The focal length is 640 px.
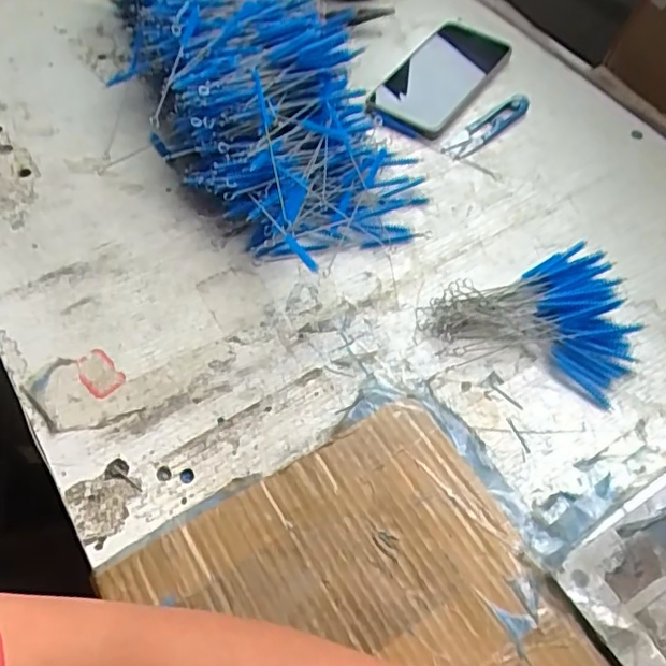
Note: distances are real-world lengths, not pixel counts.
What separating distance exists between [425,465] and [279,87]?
1.039 feet

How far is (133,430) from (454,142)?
371mm

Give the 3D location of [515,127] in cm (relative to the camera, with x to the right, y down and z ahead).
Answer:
(16.9, -19.1, 59.3)

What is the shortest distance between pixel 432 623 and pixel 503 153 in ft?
1.320

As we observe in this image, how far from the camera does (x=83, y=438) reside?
15.83 inches

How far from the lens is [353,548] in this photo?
1.206 ft

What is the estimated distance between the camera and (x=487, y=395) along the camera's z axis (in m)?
0.429

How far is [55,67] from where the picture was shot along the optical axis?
1.983 ft

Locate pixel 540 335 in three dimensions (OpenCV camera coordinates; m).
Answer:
(0.145, 0.002, 0.447)

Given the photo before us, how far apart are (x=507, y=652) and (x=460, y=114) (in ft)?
1.490

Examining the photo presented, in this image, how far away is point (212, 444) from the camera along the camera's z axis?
15.83 inches

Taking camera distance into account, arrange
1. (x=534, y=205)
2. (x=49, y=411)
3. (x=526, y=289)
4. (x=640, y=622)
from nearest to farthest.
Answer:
(x=640, y=622) → (x=49, y=411) → (x=526, y=289) → (x=534, y=205)

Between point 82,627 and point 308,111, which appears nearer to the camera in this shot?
point 82,627

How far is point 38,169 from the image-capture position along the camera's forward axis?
1.757ft

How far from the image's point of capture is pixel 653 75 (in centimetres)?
62.5

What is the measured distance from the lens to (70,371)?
42.9 cm

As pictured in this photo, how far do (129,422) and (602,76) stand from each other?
54.6 cm

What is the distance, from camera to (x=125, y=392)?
419 mm

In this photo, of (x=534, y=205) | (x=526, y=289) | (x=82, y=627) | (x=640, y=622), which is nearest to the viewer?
(x=82, y=627)

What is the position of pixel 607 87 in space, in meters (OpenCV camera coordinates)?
(0.266, -0.238, 0.620)

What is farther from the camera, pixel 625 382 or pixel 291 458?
pixel 625 382

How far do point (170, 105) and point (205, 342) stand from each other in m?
0.212
